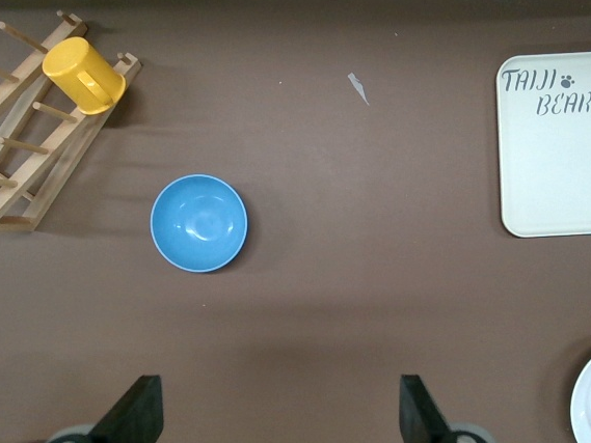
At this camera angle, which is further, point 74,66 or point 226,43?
point 226,43

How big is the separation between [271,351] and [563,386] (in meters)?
0.435

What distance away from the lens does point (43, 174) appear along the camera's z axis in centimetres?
60.6

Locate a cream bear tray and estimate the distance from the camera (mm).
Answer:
[574, 165], 571 mm

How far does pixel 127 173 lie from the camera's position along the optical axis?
60.9 cm

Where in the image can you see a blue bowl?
(199, 222)

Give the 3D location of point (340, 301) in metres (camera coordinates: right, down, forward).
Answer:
(0.066, 0.118, 0.590)

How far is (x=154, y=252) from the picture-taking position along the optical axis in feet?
1.988

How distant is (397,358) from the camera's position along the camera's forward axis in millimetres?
585

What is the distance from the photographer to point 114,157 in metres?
0.610

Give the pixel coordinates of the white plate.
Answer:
(590, 393)

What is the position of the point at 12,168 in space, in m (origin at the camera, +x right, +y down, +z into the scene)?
(-0.423, -0.079, 0.613)

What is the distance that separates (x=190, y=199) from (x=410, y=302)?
354mm

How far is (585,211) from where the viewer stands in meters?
0.569

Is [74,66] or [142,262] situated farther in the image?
[142,262]

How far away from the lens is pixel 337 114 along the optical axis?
592 mm

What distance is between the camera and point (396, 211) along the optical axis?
58.7 centimetres

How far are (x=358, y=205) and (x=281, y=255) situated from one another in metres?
0.135

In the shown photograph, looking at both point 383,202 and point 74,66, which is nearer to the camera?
point 74,66

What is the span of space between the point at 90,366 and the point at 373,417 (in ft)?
1.422
